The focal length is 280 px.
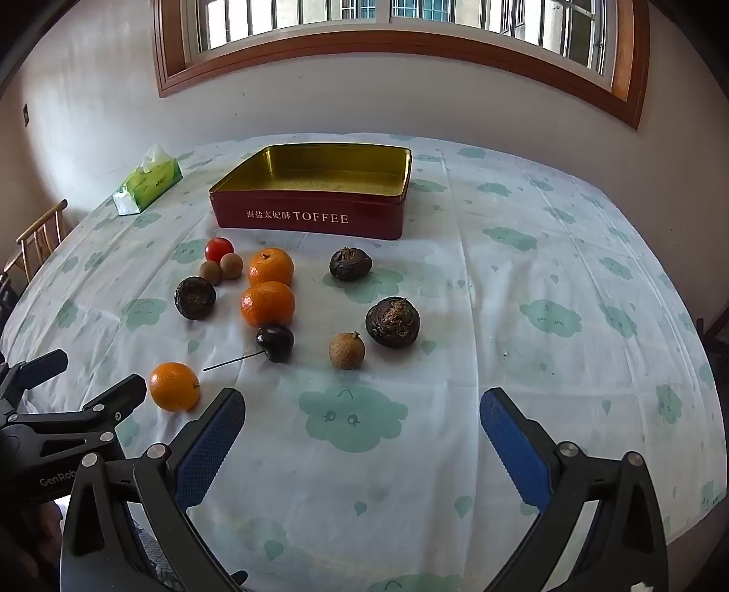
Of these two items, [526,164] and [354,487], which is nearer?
[354,487]

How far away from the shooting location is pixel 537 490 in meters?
0.06

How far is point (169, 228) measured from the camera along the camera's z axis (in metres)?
0.33

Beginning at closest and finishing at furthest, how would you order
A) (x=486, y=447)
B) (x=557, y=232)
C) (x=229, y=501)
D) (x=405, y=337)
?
1. (x=229, y=501)
2. (x=486, y=447)
3. (x=405, y=337)
4. (x=557, y=232)

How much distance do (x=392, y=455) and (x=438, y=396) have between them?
52 millimetres

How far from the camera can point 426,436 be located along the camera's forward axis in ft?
0.53

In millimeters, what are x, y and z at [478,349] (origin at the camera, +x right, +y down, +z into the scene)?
(89, 31, 203)

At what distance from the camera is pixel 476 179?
0.41m

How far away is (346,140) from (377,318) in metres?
0.49

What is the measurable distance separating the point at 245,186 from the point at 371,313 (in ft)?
1.01

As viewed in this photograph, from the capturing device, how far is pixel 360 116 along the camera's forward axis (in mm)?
630

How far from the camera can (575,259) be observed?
0.927 feet

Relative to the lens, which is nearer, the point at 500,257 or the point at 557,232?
the point at 500,257

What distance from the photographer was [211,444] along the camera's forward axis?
0.07m

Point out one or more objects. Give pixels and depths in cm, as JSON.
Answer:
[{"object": "red TOFFEE tin", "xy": [310, 216], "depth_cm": 28.3}, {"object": "stem", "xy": [234, 360], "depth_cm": 18.7}, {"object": "green tissue pack", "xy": [148, 184], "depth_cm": 37.1}]

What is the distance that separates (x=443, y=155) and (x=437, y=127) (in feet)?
0.72

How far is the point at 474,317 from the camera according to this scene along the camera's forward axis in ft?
0.73

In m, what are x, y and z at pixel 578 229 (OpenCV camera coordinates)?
(0.340, -0.126, 0.334)
